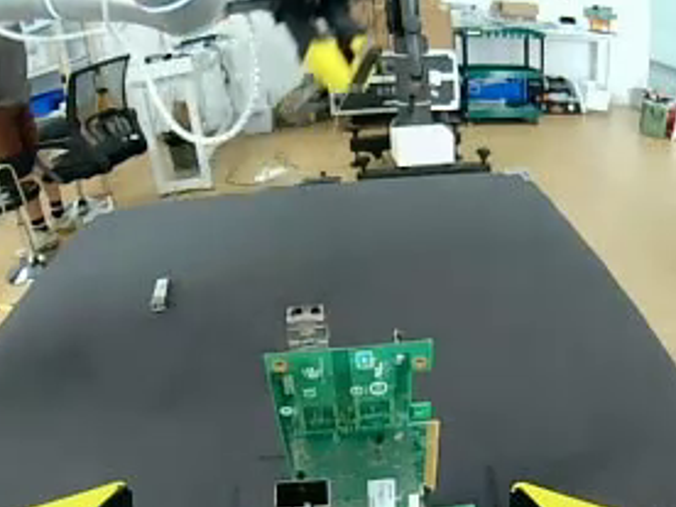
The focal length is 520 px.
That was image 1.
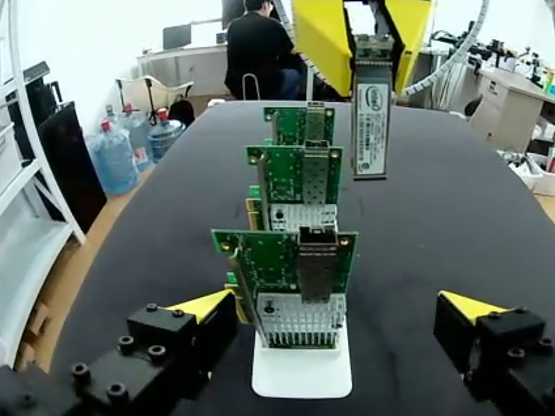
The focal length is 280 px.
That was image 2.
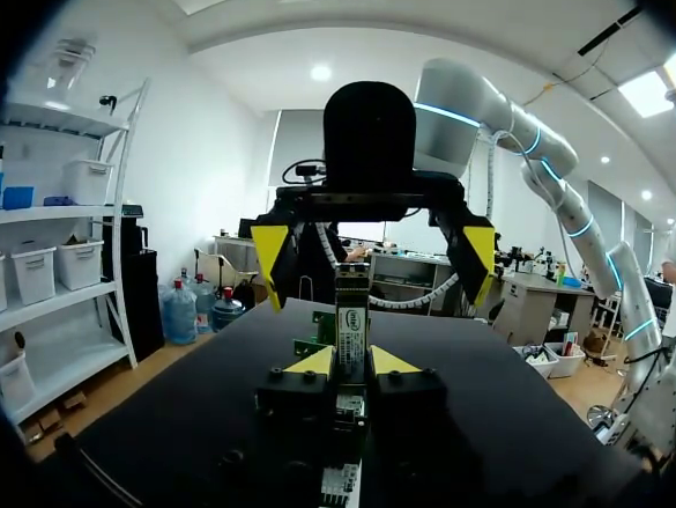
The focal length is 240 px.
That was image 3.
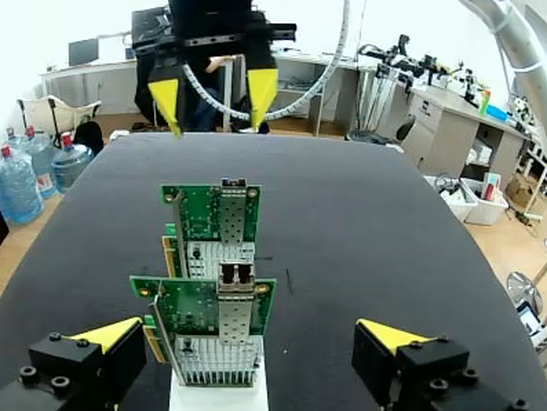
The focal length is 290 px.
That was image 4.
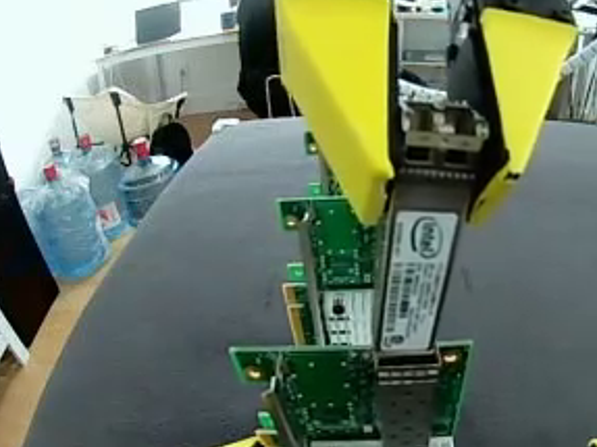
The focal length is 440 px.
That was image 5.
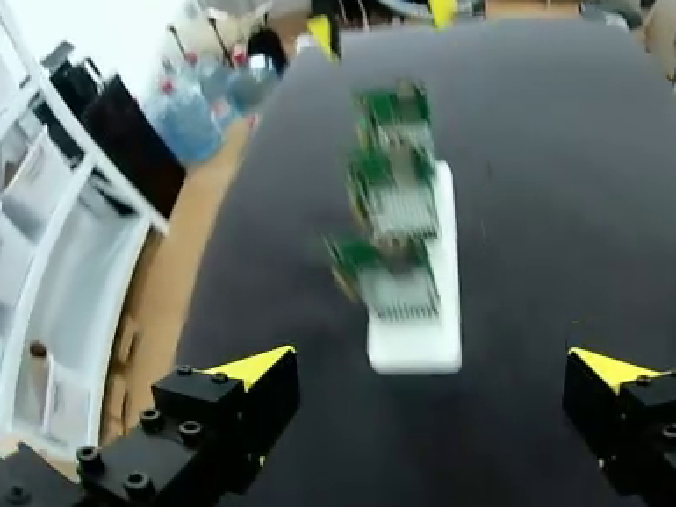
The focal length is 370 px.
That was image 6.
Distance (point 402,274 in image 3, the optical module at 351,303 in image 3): 9.7 ft
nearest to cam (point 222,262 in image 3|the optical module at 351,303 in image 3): The optical module at 351,303 in image 3
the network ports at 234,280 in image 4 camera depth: 0.4 ft
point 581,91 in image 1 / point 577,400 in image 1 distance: 13.6 ft
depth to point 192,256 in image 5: 1.4 ft
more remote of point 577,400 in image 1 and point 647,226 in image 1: Point 647,226 in image 1
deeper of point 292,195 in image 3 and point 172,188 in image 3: Point 172,188 in image 3
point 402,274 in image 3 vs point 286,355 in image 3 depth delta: 8.3 ft
